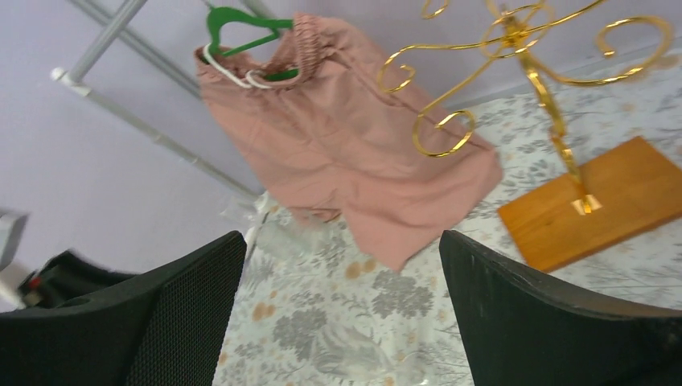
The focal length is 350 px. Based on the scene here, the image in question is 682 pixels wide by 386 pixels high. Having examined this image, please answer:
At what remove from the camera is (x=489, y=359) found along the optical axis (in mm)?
102

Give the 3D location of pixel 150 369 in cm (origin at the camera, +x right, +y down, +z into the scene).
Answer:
(-4.4, 4.0, 7.9)

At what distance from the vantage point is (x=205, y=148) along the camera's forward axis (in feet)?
3.075

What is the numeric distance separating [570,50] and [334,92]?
0.441 m

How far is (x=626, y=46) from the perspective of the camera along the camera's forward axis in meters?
0.567

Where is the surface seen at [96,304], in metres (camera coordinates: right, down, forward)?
(-0.053, 0.023, 0.074)

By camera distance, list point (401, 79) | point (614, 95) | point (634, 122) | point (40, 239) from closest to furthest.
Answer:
point (401, 79)
point (634, 122)
point (614, 95)
point (40, 239)

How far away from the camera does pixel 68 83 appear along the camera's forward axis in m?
0.675

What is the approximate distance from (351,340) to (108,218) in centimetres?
58.2

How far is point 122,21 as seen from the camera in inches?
20.37

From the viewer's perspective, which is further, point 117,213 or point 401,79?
point 117,213

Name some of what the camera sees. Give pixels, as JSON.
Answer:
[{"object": "rack", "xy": [515, 48]}]

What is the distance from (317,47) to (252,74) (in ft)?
0.513

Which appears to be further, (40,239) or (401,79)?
(40,239)

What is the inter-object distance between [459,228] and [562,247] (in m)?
0.164

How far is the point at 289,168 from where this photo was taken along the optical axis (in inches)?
29.27

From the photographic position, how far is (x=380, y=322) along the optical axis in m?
0.603

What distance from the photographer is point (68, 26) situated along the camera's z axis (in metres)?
0.736
